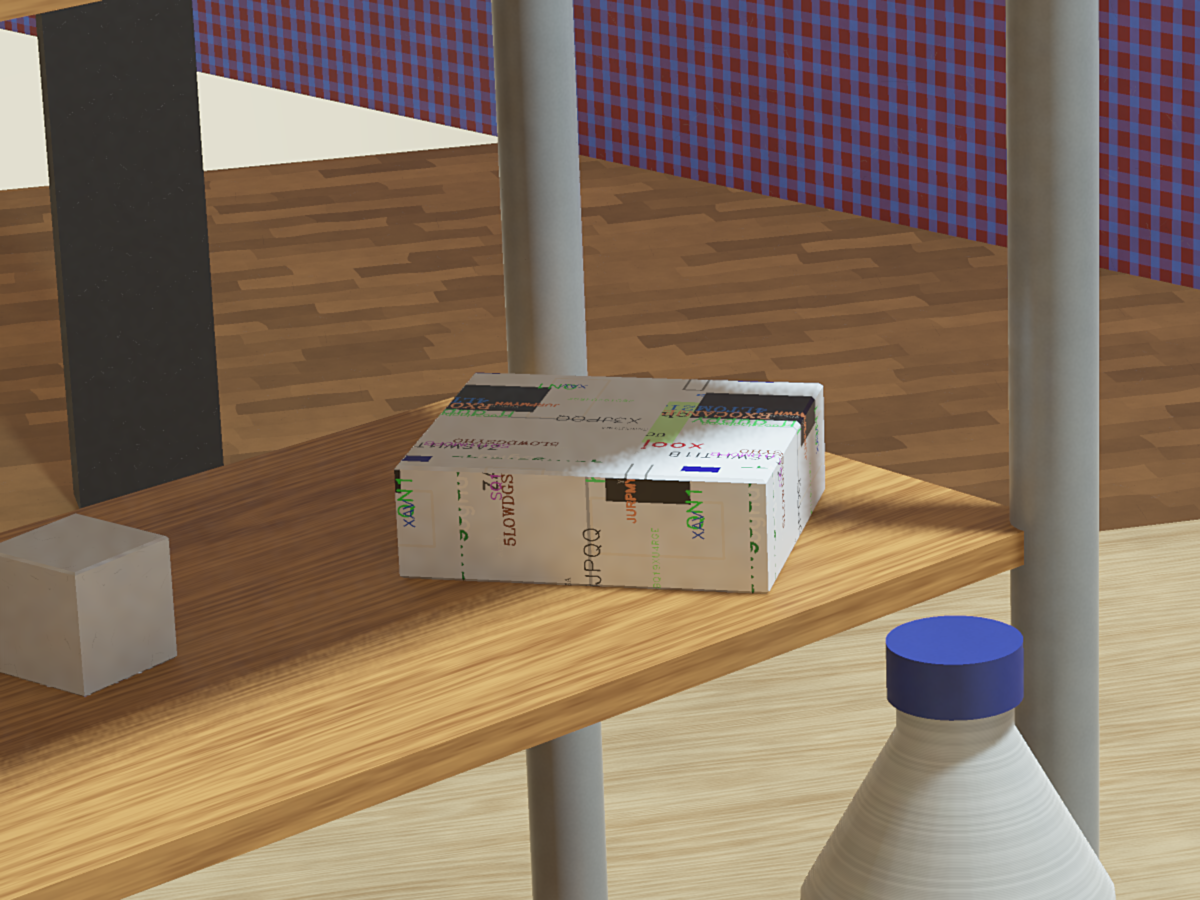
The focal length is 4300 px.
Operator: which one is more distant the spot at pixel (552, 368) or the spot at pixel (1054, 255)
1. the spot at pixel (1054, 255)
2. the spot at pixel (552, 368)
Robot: 2. the spot at pixel (552, 368)
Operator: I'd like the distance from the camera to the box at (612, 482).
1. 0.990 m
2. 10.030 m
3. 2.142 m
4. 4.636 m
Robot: 1. 0.990 m
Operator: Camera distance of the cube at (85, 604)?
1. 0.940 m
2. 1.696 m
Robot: 1. 0.940 m
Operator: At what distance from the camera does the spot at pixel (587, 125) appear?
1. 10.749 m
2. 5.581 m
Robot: 2. 5.581 m
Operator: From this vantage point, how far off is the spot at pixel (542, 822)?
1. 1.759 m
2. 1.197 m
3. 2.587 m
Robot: 2. 1.197 m
